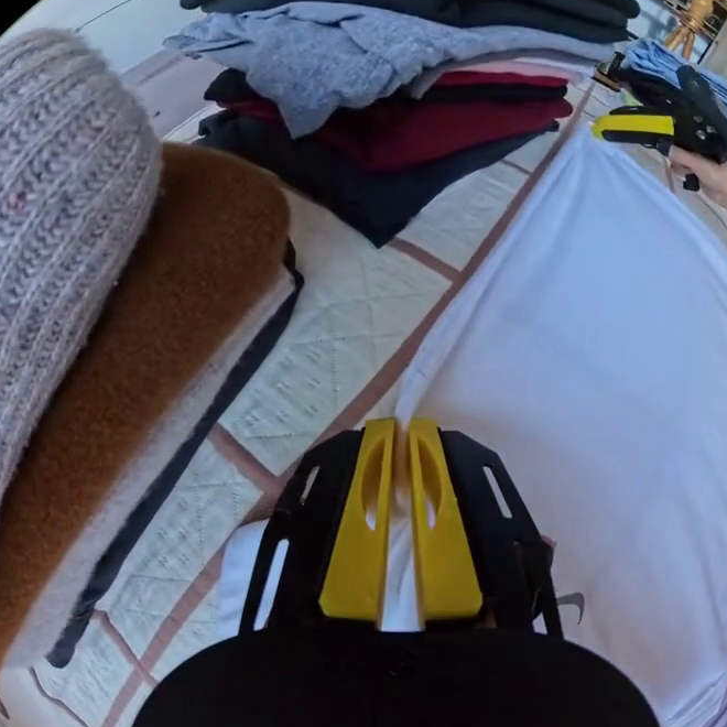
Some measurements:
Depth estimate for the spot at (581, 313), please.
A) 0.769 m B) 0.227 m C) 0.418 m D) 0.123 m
B
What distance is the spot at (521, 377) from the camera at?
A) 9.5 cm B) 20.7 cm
B
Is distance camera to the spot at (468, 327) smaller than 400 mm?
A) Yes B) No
A
